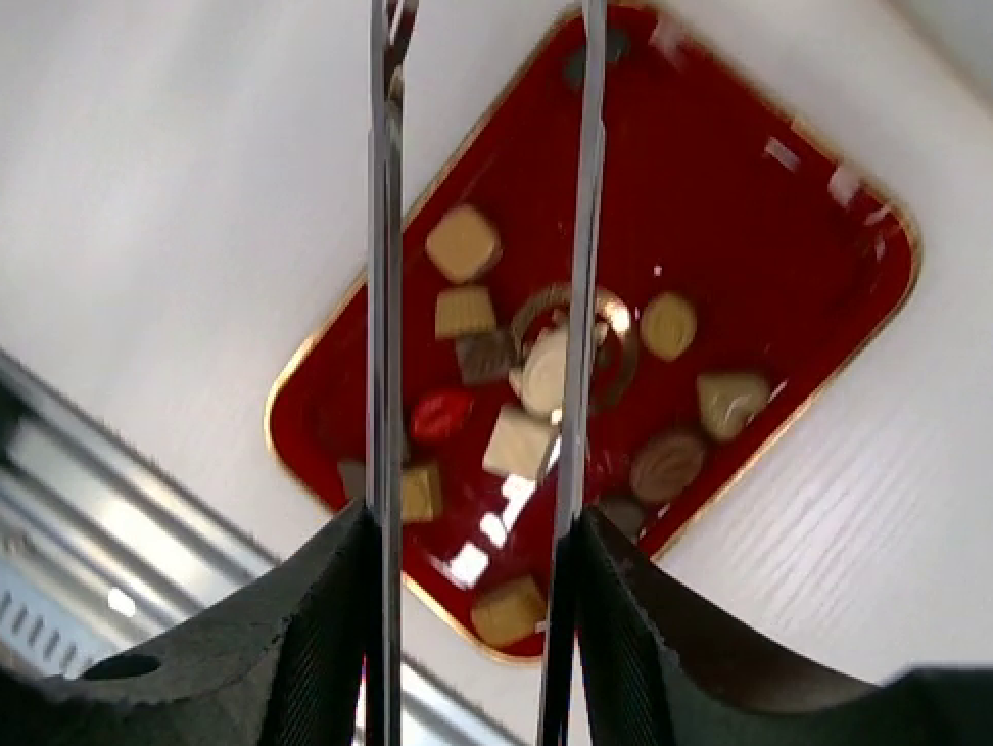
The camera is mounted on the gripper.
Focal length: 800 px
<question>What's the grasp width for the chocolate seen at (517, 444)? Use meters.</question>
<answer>0.027 meters</answer>
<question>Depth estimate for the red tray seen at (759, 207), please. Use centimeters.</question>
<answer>31.1 centimeters</answer>
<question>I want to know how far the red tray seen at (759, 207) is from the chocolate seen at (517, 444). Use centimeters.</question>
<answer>13.3 centimeters</answer>
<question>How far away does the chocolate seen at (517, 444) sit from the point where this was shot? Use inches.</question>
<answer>12.9 inches</answer>
